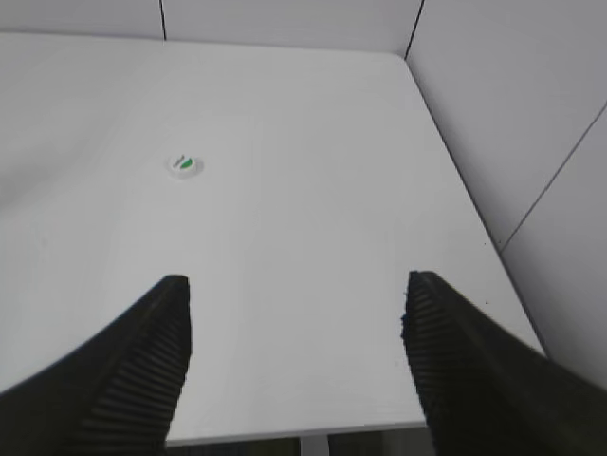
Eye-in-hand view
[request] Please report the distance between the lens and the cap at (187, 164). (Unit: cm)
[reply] 53.6
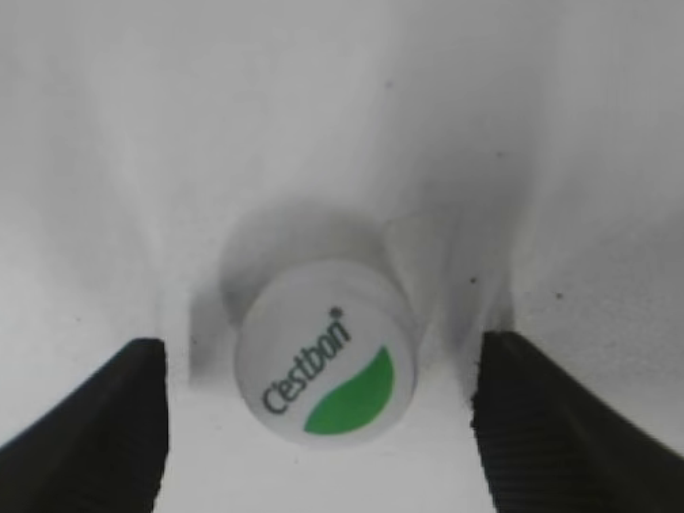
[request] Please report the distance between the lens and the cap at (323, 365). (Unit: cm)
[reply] 10.8
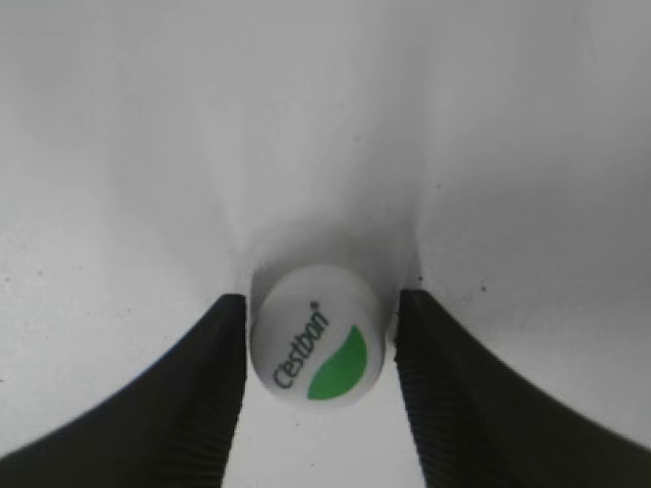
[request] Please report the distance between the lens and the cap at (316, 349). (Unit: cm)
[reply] 10.6
